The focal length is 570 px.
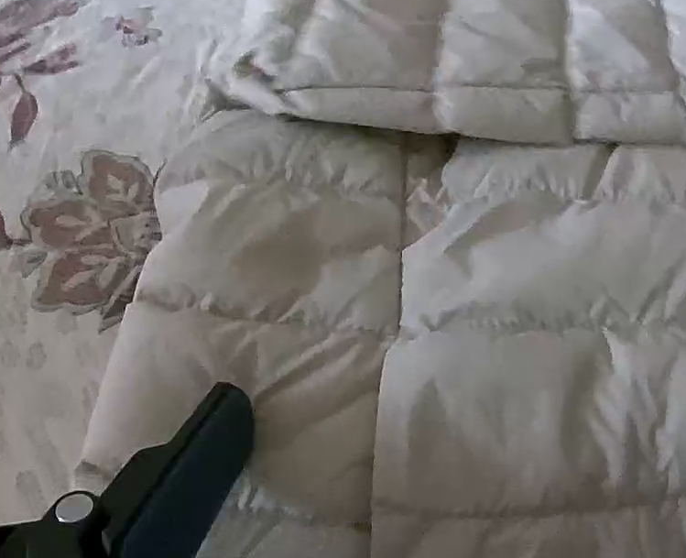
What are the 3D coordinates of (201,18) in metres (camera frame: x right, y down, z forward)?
(-0.074, -0.121, 0.245)

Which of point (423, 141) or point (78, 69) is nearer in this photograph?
point (423, 141)

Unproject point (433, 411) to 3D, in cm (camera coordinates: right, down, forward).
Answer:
(1.7, 2.7, 10.9)

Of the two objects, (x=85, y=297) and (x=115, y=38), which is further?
(x=115, y=38)

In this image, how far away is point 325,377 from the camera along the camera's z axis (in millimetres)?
118

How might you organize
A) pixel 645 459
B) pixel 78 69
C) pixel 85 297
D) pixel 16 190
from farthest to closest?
pixel 78 69 > pixel 16 190 > pixel 85 297 > pixel 645 459

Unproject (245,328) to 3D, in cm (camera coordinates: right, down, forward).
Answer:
(-2.2, 1.1, 12.5)

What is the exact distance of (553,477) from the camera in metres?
0.100

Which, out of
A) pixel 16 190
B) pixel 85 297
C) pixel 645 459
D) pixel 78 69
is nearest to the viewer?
pixel 645 459

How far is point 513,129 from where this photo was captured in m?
0.158

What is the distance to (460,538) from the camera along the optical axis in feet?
0.315

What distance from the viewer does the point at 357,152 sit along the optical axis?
158mm

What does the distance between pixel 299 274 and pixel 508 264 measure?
0.050 meters

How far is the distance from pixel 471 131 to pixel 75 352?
0.132 m

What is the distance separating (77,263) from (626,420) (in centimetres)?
15.8

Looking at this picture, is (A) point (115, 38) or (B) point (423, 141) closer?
(B) point (423, 141)

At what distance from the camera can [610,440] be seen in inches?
4.02

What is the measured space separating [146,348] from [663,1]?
216 millimetres

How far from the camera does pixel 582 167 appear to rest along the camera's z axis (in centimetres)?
15.1

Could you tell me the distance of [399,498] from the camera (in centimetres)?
10.1

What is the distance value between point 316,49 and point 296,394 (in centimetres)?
10.7

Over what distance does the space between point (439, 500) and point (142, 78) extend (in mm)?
200

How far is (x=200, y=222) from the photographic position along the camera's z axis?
0.456 feet
